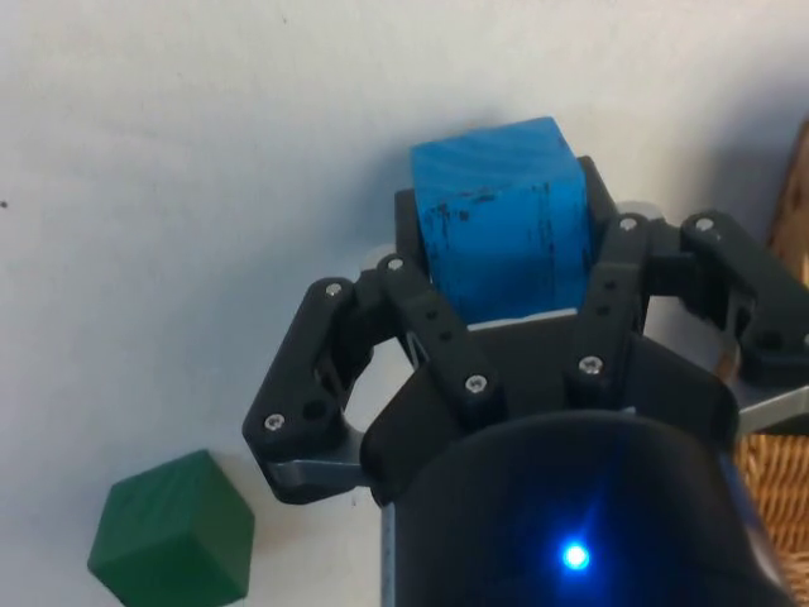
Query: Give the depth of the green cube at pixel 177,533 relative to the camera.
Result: That's 32 cm.
